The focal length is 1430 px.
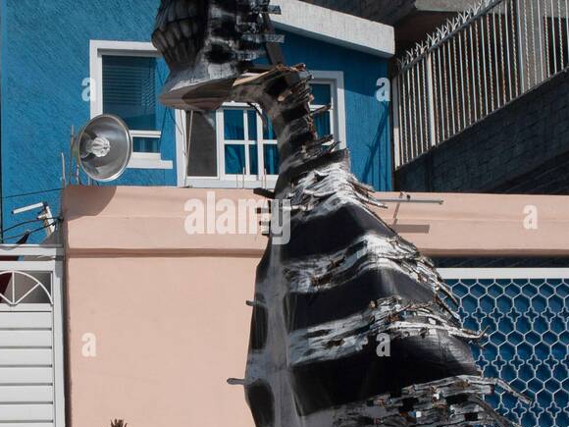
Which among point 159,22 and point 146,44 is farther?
point 146,44

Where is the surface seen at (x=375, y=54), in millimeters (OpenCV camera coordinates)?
(1031, -1807, 16398)

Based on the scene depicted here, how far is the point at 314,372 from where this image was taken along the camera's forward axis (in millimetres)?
3263

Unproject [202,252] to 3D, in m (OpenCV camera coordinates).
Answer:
(-0.66, 0.32, 11.49)

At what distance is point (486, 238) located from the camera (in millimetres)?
12267

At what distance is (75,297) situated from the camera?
11084mm

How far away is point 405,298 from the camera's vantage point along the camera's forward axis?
325 centimetres

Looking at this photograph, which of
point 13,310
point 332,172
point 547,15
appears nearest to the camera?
point 332,172

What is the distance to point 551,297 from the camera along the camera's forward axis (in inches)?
483

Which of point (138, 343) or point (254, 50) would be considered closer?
point (254, 50)

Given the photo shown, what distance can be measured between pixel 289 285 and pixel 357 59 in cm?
1303

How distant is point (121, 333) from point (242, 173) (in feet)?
13.7

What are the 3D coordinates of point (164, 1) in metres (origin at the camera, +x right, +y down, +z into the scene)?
(-0.34, -0.60, 4.06)

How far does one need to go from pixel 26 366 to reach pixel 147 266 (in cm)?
125

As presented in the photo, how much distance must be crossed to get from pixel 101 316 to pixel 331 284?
7956mm

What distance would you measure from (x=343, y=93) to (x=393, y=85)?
1.12 meters

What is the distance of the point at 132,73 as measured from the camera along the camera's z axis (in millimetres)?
15369

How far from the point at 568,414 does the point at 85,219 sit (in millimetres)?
4368

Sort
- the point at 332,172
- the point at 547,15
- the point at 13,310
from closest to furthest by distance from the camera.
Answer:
the point at 332,172
the point at 13,310
the point at 547,15

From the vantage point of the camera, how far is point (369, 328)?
3.21 m

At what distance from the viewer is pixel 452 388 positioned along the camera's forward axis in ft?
10.3

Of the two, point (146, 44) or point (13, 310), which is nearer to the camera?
point (13, 310)

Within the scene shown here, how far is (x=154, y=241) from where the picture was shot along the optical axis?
1132 cm
